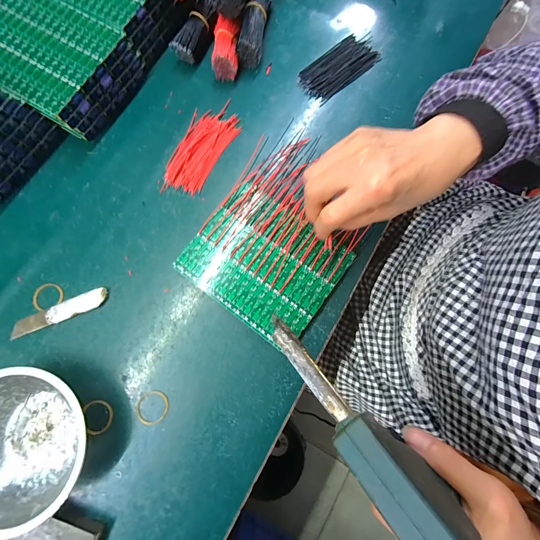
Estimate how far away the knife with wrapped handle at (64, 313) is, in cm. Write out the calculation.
Endpoints: (11, 332), (108, 293)
Physical size: about 10.9 cm
Size in the image = sqrt((108 - 11)^2 + (332 - 293)^2) = 105 px
Focal length: about 290 px
Distance = focal length * physical size / size in the image = 290 * 10.9 / 105 = 30.1 cm
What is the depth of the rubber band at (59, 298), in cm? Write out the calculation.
Endpoints: (32, 302), (63, 290)
Physical size: about 3.6 cm
Size in the image = sqrt((63 - 32)^2 + (302 - 290)^2) = 33 px
Distance = focal length * physical size / size in the image = 290 * 3.6 / 33 = 31.6 cm
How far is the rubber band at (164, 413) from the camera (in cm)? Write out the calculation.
Endpoints: (152, 390), (152, 425)
Physical size: about 3.5 cm
Size in the image = 425 - 390 = 35 px
Distance = focal length * physical size / size in the image = 290 * 3.5 / 35 = 29.0 cm
